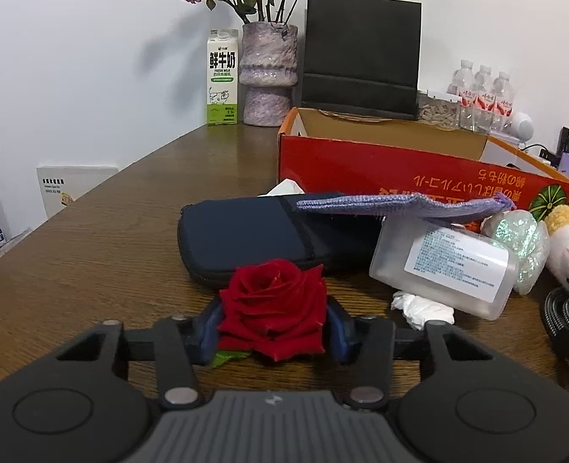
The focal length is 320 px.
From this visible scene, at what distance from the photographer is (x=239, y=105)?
723 millimetres

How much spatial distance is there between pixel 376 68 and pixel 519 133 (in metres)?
0.447

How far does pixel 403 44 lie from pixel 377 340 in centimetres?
69.0

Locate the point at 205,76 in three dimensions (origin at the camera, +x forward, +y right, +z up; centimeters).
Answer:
(76.2, -21.2, 41.6)

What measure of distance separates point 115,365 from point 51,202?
4.273ft

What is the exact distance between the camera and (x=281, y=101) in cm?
68.3

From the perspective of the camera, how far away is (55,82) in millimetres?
794

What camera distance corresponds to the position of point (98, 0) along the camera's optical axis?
657 millimetres

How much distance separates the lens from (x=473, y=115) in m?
0.629

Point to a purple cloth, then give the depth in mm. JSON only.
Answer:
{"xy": [401, 202], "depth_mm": 148}

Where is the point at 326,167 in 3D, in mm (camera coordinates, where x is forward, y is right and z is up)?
(261, 35, 53)

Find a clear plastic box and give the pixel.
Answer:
(443, 266)

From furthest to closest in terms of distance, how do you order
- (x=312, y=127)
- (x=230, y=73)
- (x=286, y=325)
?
1. (x=230, y=73)
2. (x=312, y=127)
3. (x=286, y=325)

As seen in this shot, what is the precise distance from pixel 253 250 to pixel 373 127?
14.05 inches

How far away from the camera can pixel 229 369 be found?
144mm

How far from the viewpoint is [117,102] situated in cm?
81.6

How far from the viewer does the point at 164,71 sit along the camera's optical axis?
0.763 meters

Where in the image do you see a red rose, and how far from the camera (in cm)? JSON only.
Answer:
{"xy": [276, 308], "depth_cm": 13.4}

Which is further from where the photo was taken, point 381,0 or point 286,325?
point 381,0

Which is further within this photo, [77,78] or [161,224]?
[77,78]

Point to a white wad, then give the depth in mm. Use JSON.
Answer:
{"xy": [422, 308], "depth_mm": 157}

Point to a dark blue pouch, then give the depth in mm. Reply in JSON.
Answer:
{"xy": [252, 234], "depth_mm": 196}
